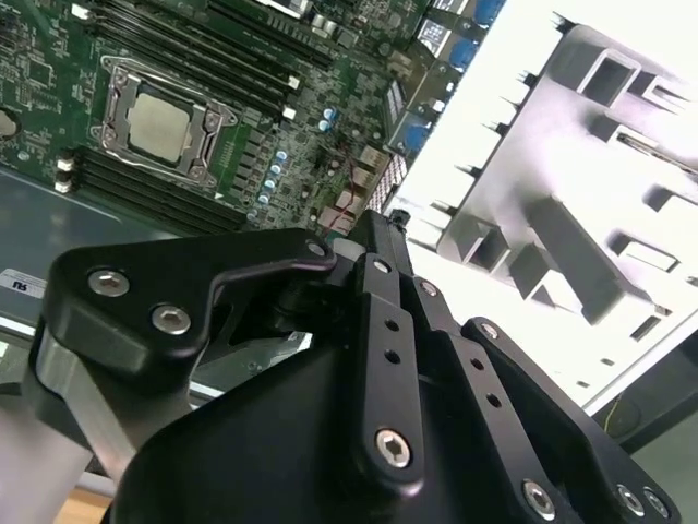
Query: For this image, determine the depth of the spot at x=248, y=394. In millimetres, please. Just the number.
Result: 70
Query: Of the spot at x=504, y=358 and the spot at x=377, y=115, which sits deeper in the scene?
Result: spot at x=377, y=115
Query: The spot at x=173, y=384 or the spot at x=568, y=79: which one is nearer the camera?
Result: spot at x=173, y=384
Query: Judging from the image, how far is the spot at x=173, y=384 from the spot at x=405, y=314 (millimetres)? Just the number.
Result: 53
Query: Compare the spot at x=86, y=286 with the spot at x=405, y=314: which one is closer to the camera?
Result: spot at x=86, y=286
